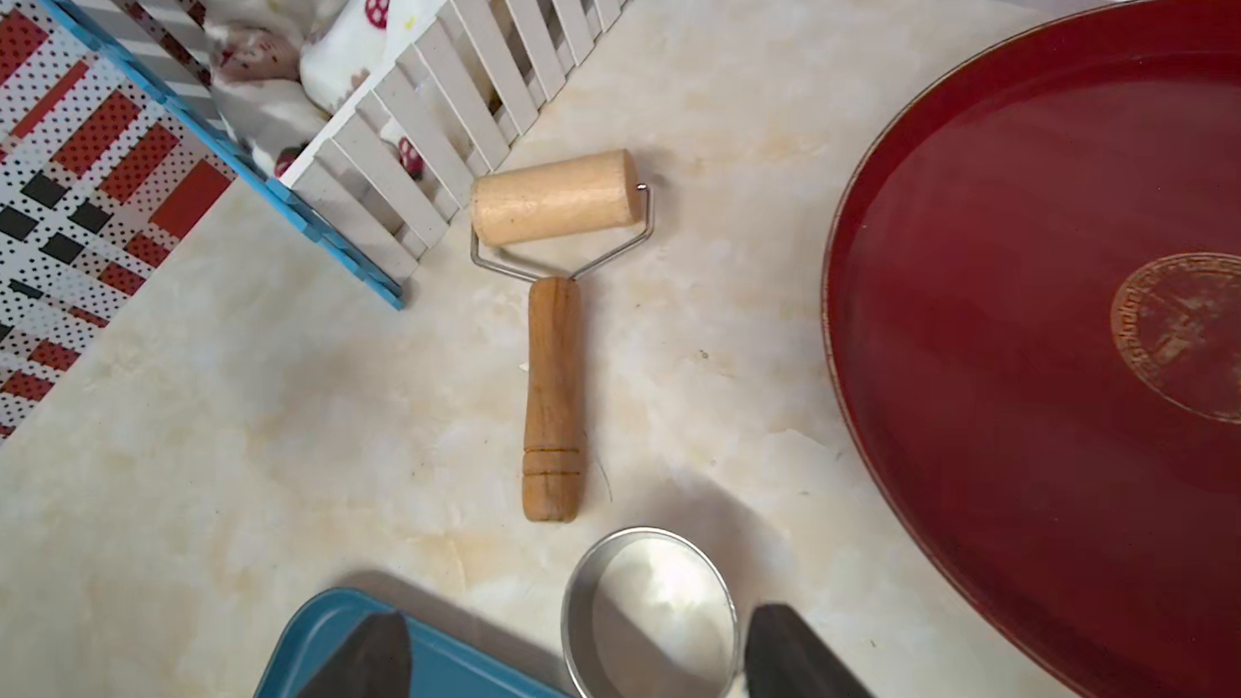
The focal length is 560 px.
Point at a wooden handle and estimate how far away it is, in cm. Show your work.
Pixel: (556, 443)
Edge pixels: (551, 521), (561, 278)
Size in pixels = √((561 − 551)² + (521 − 278)²) = 243 px
Physical size ≈ 11.7 cm
Distance = focal length × physical size / size in pixels = 560 × 11.7 / 243 = 27.0 cm
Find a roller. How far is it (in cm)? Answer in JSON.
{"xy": [578, 195], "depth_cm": 31.9}
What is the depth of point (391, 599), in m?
0.294
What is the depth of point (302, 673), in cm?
29.2
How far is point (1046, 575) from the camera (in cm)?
21.7
